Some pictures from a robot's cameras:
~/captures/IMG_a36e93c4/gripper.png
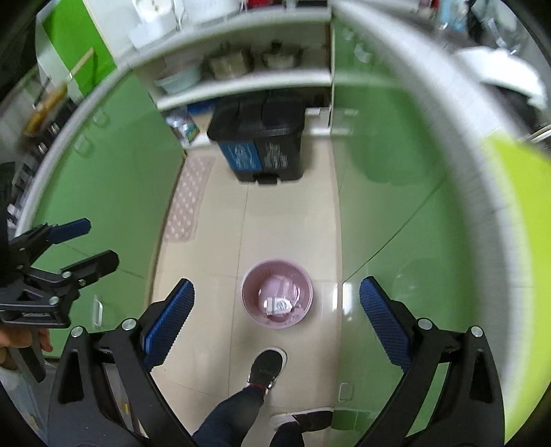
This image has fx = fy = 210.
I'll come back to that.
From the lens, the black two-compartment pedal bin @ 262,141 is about 31.8 inches away.
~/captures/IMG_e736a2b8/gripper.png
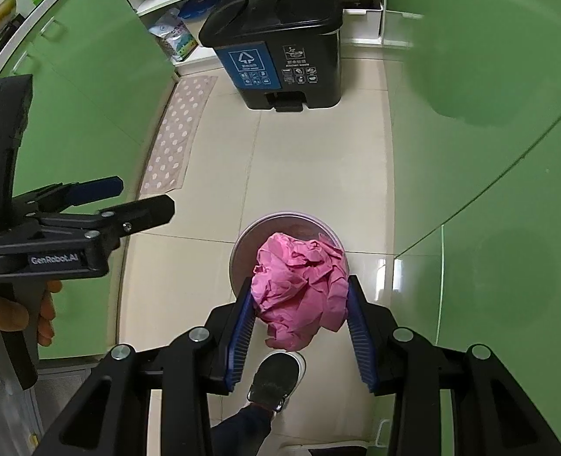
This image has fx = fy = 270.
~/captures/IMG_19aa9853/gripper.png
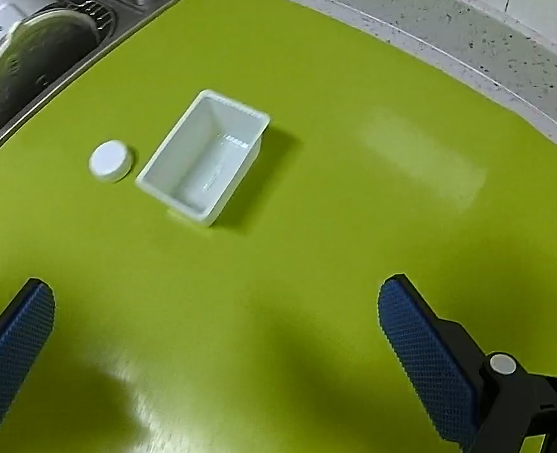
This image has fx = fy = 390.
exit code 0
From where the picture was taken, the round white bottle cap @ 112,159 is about 10.7 inches away.
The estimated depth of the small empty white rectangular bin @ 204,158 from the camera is 10.7 inches.
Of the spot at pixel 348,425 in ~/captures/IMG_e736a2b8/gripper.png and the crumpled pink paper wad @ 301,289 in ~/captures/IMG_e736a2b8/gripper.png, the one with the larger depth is the spot at pixel 348,425 in ~/captures/IMG_e736a2b8/gripper.png.
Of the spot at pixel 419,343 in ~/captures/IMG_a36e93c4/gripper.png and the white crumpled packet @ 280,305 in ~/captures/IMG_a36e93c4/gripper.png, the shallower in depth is the spot at pixel 419,343 in ~/captures/IMG_a36e93c4/gripper.png.
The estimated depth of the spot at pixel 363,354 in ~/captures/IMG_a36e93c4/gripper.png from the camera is 15.3 inches.
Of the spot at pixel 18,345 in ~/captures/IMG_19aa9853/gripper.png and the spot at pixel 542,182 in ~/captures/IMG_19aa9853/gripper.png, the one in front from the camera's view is the spot at pixel 18,345 in ~/captures/IMG_19aa9853/gripper.png.
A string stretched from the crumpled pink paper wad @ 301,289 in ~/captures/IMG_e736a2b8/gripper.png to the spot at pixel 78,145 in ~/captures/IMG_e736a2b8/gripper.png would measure 35.0 inches.
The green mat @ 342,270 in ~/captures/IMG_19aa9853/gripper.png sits 9.5 inches from the camera.
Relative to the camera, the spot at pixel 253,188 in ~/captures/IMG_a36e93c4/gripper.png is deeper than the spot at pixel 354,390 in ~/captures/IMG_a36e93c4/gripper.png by 28.0 inches.
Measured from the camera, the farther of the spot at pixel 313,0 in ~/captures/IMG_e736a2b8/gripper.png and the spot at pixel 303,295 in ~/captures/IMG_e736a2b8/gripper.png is the spot at pixel 313,0 in ~/captures/IMG_e736a2b8/gripper.png.
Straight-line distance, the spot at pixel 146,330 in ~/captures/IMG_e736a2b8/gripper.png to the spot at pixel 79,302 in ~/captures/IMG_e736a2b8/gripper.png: 10.5 inches.
